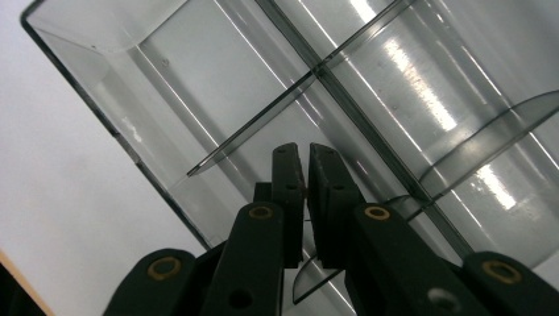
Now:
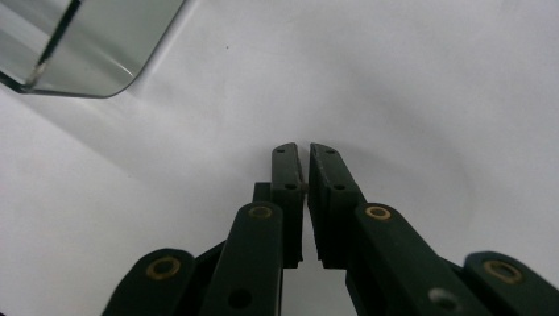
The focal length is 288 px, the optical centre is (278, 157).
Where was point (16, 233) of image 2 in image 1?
out of view
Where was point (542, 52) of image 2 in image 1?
out of view
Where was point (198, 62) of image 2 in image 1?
out of view
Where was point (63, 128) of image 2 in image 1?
out of view
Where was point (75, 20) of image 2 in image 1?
out of view
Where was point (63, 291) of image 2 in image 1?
out of view
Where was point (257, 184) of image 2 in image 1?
on the gripper
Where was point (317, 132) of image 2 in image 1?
moved
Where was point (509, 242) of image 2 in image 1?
out of view
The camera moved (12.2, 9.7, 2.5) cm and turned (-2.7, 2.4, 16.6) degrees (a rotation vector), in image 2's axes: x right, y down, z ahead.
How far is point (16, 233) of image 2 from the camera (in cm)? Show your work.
Match in image 1: out of view, so can't triangulate
Estimated depth ≈ 11.7 cm
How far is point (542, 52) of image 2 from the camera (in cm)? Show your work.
Match in image 1: out of view, so can't triangulate
Estimated depth ≈ 10.9 cm
